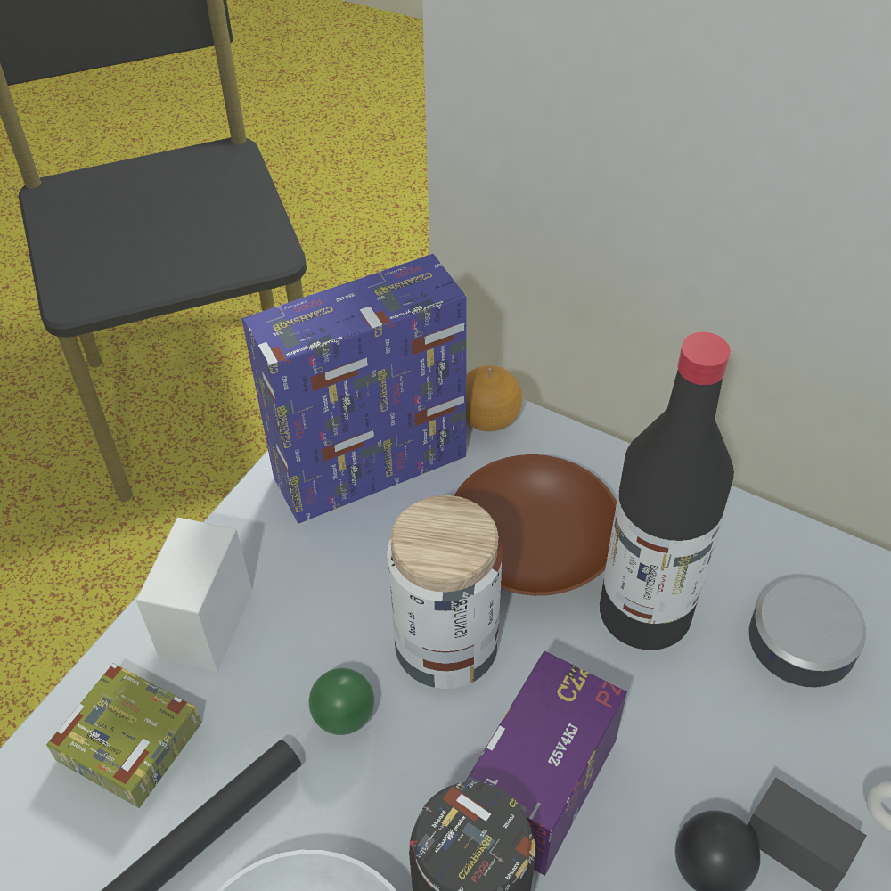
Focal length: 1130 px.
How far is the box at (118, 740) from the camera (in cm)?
79.3
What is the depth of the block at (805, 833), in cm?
81.9
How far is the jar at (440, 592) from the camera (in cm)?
81.2
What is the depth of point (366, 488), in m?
1.00
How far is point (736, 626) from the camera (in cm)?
91.9
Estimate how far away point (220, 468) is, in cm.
220.2
